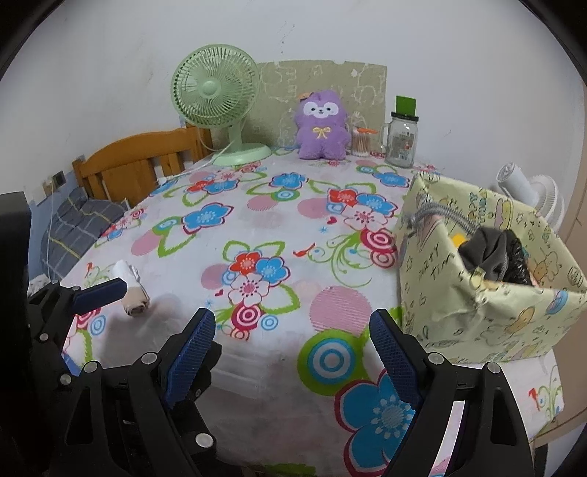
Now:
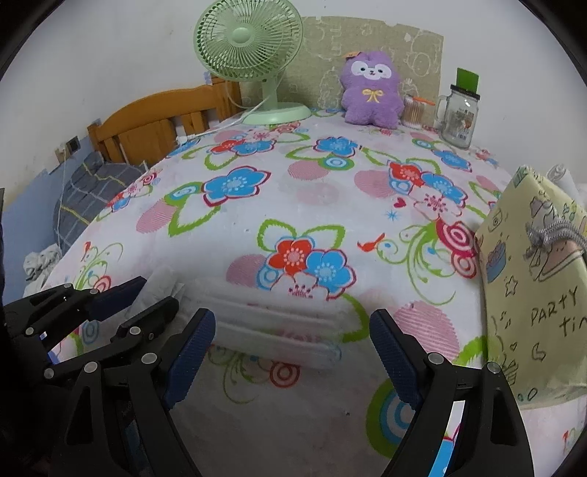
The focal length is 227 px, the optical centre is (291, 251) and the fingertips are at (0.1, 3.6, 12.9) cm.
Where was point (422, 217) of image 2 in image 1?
[349, 229]
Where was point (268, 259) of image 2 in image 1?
[229, 266]
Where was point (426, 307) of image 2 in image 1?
[344, 289]
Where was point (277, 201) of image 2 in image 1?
[237, 228]
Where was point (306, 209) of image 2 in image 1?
[258, 231]
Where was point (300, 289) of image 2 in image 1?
[250, 283]
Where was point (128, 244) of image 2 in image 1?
[125, 264]
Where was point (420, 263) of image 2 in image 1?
[342, 260]
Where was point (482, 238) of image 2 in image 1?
[395, 236]
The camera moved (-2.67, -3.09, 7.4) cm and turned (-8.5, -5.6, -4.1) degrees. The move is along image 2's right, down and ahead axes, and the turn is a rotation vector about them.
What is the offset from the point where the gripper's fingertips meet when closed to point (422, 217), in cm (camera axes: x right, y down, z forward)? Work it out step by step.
In image 1: (349, 229)
Lens distortion: too large to triangulate
Depth ≈ 20.4 cm
Right of the camera ≈ 13.5 cm
Down from the camera ≈ -3.5 cm
From the fingertips = (right, down, depth) - fingertips = (13.5, -3.5, 20.4) - (0.1, 3.6, 12.9) = (13.4, -7.1, 7.5) cm
Between the fingers? no
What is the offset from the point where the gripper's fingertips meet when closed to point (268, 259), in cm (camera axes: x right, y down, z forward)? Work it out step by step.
In image 1: (229, 266)
Lens distortion: small
With the camera's turn undone = (229, 266) rotated by (8.5, 5.6, 4.1) degrees = (252, 229)
Parallax in y = 229 - 259 = -30 px
Pixels from centre = 229 - 251 = -22 px
Depth = (focal length * move down - pixels from centre * move ahead) / parallax = (227 * (-3.09) - (-22) * 7.4) / (-30) = (-701.43 - (-162.8)) / (-30) = -538.63 / (-30) = 18.0 cm
Right of the camera = (x - centre x) * depth / focal length = (268 - 291) * 18.0 / 227 = -1.8 cm
Down from the camera = (y - centre y) * depth / focal length = (259 - 251) * 18.0 / 227 = 0.6 cm
From the fingertips = (right, down, depth) - fingertips = (-1.8, 0.6, 18.0) - (0.1, 3.6, 12.9) = (-1.9, -3.0, 5.1) cm
Between the fingers? no
